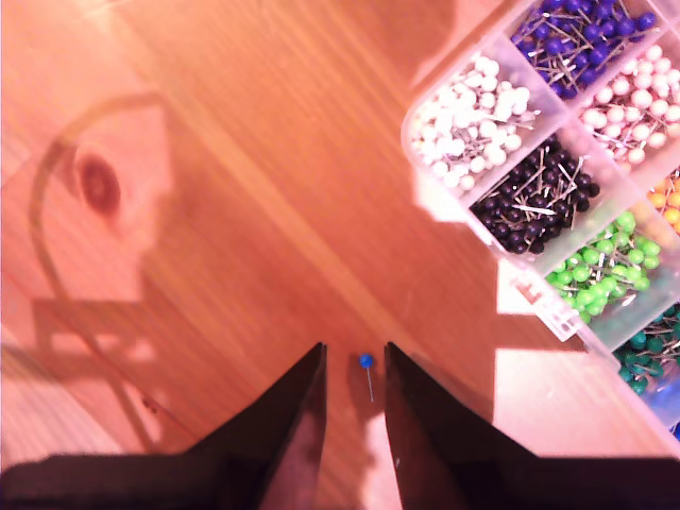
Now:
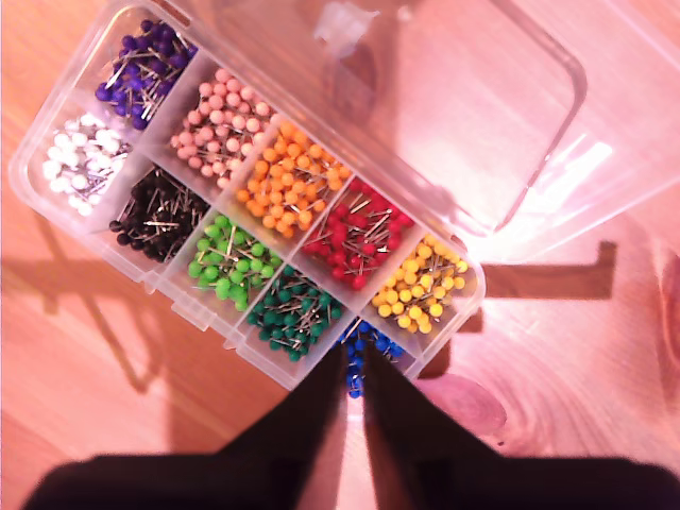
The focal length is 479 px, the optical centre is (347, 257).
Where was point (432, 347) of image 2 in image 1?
out of view
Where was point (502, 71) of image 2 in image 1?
out of view
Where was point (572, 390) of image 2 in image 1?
out of view
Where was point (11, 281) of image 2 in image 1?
[314, 247]
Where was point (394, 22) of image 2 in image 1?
out of view
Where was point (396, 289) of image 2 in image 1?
out of view
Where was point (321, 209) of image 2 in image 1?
out of view
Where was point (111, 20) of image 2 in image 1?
out of view
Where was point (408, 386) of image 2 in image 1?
on the gripper
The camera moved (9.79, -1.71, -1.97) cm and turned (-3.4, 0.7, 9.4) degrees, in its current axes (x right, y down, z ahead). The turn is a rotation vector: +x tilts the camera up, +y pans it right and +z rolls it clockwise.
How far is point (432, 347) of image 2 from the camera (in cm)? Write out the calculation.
Same point in image 1: out of view, so can't triangulate
Estimated depth ≈ 14.6 cm
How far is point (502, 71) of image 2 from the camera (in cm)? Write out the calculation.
Same point in image 1: out of view, so can't triangulate
Estimated depth ≈ 13.9 cm
